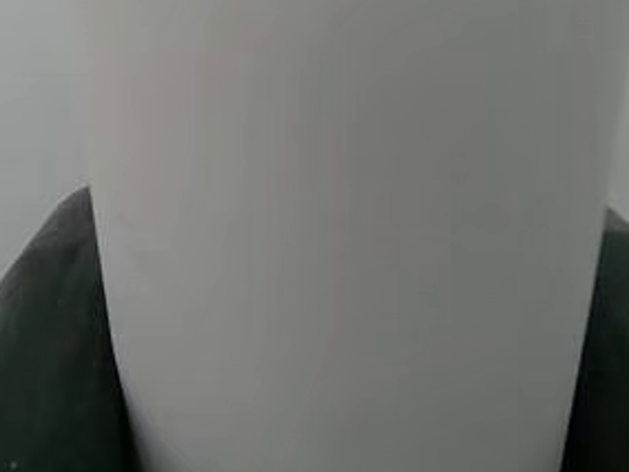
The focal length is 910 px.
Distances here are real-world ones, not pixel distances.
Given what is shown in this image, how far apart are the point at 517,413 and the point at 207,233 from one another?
24 mm

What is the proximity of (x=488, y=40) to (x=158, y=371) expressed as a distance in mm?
30

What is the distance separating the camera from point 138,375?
0.062 meters

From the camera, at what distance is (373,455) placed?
5.9 cm

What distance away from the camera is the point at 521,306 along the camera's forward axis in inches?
2.28

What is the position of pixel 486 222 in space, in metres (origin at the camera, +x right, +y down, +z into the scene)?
(0.010, -0.001, 0.055)

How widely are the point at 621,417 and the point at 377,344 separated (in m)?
0.018

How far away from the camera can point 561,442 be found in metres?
0.066

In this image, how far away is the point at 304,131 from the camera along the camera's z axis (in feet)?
0.171

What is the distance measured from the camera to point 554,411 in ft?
0.208

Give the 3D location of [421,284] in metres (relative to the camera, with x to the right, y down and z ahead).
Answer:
(0.006, 0.003, 0.055)

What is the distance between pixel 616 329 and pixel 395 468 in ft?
0.062

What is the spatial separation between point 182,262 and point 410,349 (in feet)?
0.049

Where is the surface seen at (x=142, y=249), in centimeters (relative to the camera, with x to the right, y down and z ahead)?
(-1.1, 0.1, 5.7)

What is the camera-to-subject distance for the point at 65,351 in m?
0.061

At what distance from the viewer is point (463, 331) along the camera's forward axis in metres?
0.057

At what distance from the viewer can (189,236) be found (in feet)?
0.181
